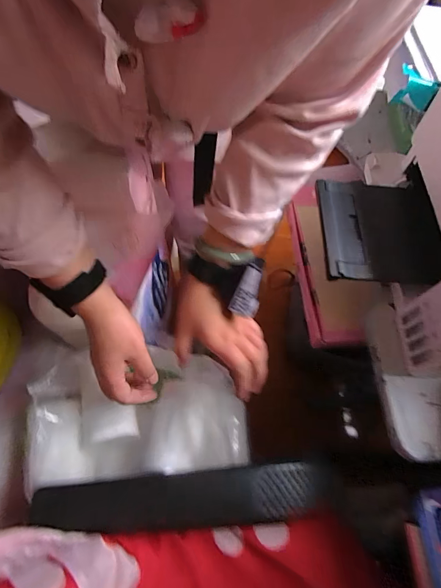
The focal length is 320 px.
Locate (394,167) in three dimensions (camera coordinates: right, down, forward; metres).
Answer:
(0.288, -0.209, 0.534)

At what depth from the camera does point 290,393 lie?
2.527 ft

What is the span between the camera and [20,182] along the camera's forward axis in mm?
298

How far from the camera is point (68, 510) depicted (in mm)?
376

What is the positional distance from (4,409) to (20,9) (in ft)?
1.778

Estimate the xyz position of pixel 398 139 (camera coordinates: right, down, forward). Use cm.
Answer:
(32.8, -28.4, 59.4)

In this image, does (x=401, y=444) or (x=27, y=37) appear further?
(x=401, y=444)

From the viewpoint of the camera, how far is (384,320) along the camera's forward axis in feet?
1.474

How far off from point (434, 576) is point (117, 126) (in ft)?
1.729

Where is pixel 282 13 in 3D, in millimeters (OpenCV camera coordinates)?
(32, -145, 167)

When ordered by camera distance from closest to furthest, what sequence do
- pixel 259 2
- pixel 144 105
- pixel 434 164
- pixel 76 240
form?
1. pixel 259 2
2. pixel 144 105
3. pixel 76 240
4. pixel 434 164

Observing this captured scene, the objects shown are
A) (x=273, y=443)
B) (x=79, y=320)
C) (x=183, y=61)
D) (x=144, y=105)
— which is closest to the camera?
(x=183, y=61)

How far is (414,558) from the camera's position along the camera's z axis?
1.118 feet

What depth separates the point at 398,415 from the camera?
1.286ft

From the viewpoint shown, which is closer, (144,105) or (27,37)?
(27,37)

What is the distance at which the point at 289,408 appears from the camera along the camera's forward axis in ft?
2.473

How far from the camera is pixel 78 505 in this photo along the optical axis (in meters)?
0.385

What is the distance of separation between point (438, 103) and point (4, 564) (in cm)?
70.8

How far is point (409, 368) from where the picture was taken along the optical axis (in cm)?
40.9

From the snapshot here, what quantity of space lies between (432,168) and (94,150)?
48.5 centimetres

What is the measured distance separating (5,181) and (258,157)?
0.761 ft

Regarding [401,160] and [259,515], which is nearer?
[259,515]

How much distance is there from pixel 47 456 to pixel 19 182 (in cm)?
36.5
